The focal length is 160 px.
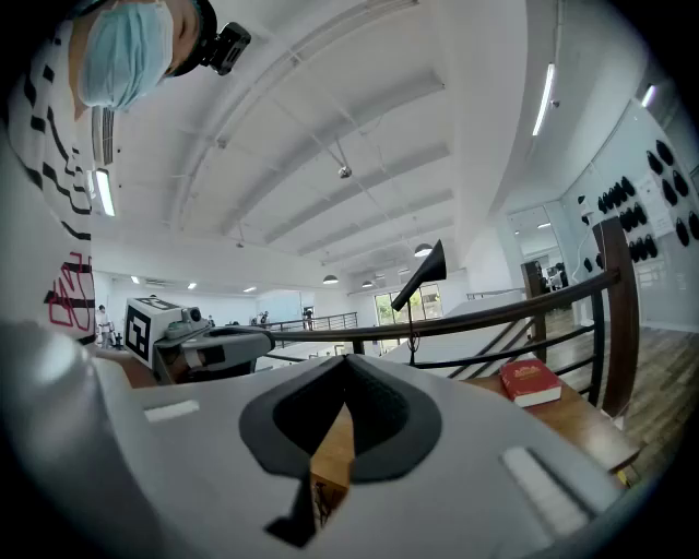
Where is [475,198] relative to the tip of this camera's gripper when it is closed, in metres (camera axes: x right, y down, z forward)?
(2.268, -1.385, 2.174)

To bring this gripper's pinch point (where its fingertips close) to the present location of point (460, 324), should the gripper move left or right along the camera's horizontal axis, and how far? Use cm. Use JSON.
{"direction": "right", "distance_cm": 57.3}

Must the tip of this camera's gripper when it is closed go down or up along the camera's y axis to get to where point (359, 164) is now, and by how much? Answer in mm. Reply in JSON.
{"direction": "up", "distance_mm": 2232}

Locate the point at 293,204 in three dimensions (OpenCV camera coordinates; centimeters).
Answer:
(-128.8, -171.8, 377.4)

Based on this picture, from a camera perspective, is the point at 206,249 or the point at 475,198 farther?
the point at 206,249

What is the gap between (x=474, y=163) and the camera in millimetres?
1760

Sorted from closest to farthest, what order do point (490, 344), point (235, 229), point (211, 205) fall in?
point (490, 344), point (211, 205), point (235, 229)

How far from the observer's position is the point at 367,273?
689.3cm

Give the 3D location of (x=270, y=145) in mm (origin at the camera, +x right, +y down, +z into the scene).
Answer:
(-1202, -2059, 2100)

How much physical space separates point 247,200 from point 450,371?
483.7cm

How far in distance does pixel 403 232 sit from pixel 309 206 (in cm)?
334.8

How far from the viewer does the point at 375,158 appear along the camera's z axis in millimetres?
2791

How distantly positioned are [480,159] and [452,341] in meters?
2.456

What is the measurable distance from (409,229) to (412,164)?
2815mm

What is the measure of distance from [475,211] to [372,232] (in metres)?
3.182

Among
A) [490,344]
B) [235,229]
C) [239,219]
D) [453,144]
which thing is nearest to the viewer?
[490,344]

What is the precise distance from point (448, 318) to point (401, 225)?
16.166ft

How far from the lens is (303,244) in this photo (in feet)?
18.937

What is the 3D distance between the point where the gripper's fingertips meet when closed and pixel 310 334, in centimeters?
117.2

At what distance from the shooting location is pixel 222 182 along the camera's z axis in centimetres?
247.4

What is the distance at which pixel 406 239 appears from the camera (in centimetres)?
562.4

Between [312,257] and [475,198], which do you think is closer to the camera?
[475,198]

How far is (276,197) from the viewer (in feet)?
10.968

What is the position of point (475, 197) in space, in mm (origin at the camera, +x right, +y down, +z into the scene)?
(2240, -1338, 2254)

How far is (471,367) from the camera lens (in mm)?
1674

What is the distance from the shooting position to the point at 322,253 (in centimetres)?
621.0

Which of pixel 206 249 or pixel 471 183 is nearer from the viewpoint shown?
pixel 471 183
